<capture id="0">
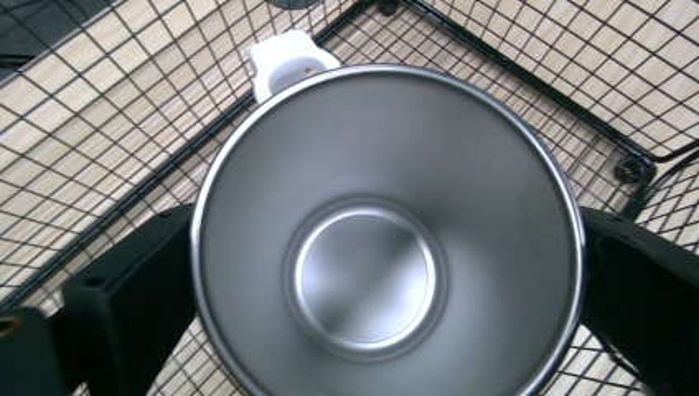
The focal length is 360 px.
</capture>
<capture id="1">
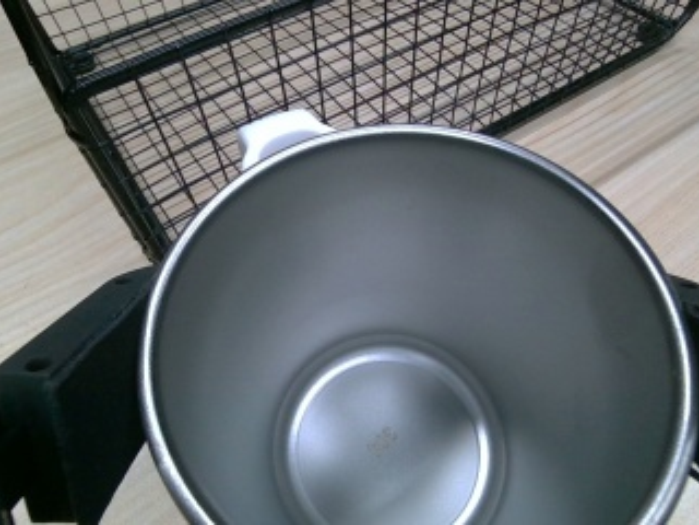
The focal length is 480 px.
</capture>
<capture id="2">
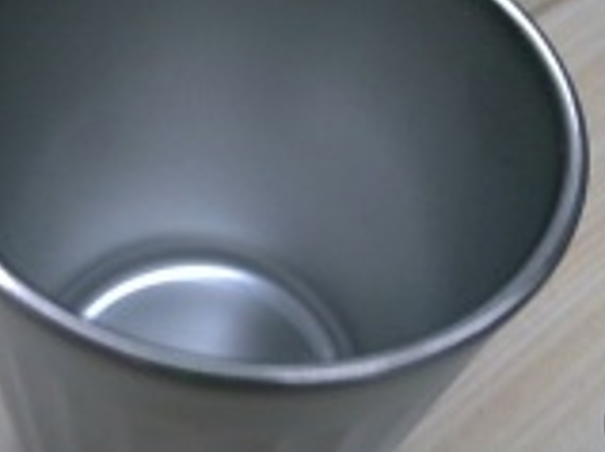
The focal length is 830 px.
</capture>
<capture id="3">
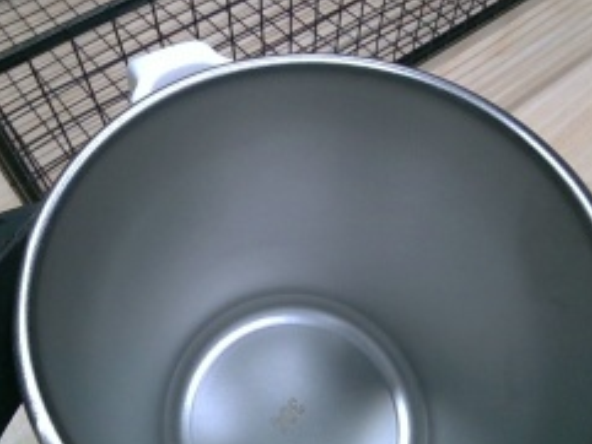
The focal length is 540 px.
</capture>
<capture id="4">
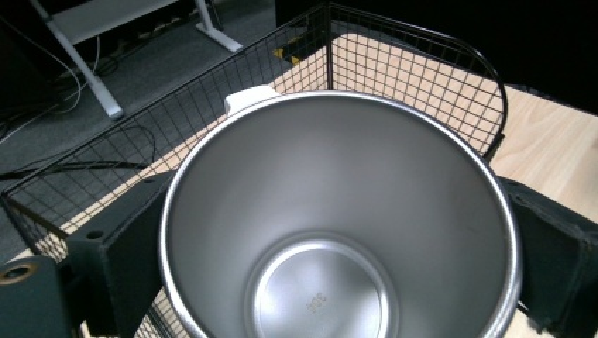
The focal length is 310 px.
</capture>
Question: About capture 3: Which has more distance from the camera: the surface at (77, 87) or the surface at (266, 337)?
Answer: The surface at (77, 87)

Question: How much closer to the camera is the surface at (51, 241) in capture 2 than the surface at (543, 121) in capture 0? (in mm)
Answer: 45 millimetres

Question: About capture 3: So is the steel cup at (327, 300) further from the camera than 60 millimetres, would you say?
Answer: Yes

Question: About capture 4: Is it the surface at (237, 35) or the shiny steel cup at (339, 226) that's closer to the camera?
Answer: The shiny steel cup at (339, 226)

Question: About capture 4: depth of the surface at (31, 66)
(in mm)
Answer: 1272 millimetres

